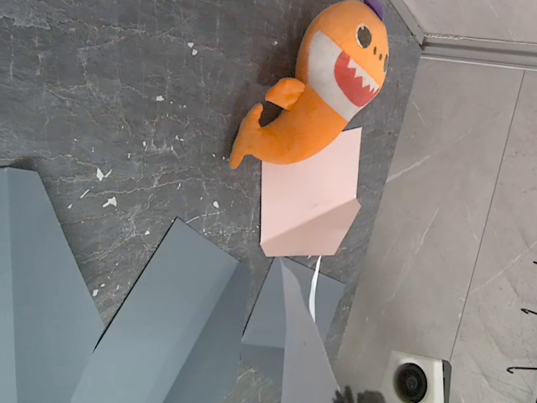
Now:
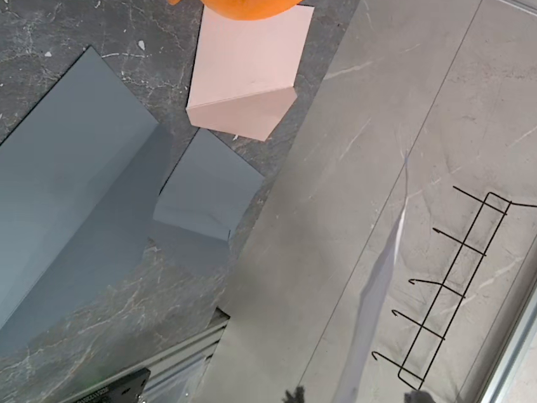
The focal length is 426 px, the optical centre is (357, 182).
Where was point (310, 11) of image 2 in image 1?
[358, 131]
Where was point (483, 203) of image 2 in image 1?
out of view
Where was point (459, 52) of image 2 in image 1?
[512, 128]
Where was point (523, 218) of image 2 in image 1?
out of view
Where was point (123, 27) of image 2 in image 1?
[199, 196]
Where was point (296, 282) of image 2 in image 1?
hidden
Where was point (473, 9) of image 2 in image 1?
[517, 86]
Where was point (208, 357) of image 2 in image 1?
out of view
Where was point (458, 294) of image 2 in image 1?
out of view
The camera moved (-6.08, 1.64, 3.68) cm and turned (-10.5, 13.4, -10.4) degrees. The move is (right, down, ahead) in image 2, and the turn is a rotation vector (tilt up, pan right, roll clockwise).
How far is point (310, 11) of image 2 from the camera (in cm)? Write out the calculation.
In image 1: (358, 131)
Lens distortion: small, but non-square pixels can throw off triangulation
Depth ≈ 58.5 cm
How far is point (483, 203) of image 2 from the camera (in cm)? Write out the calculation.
In image 1: out of view, so can't triangulate
Depth ≈ 74.5 cm
